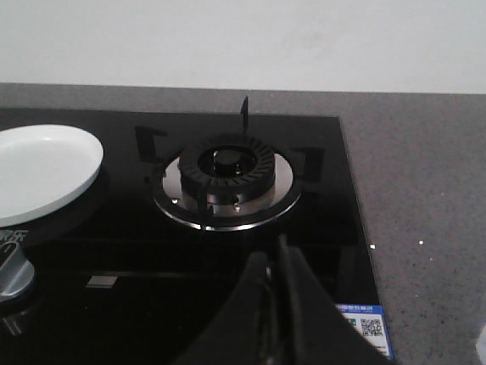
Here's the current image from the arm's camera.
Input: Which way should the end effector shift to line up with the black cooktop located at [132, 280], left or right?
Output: left
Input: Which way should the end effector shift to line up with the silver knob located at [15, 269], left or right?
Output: left
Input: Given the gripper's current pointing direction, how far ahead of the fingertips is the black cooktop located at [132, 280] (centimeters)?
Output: 21.6
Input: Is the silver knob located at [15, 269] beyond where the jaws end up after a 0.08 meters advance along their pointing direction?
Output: Yes
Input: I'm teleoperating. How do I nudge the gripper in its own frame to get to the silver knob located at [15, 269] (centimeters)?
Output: 21.5 left, 13.0 down and 19.9 forward
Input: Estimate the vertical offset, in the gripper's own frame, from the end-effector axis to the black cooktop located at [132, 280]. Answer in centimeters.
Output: 15.3 down
